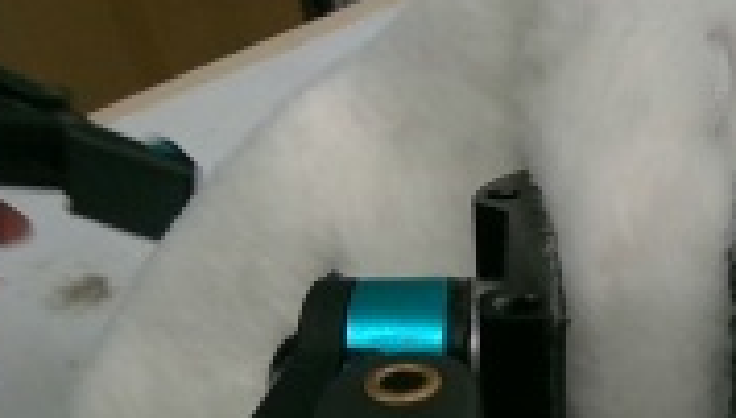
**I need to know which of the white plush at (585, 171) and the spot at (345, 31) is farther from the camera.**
spot at (345, 31)

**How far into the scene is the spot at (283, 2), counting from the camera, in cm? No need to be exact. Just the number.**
205

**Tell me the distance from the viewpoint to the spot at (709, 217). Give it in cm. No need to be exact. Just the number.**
9

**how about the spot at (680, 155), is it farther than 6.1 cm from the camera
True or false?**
true

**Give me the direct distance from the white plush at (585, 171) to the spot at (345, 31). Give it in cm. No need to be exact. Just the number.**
60

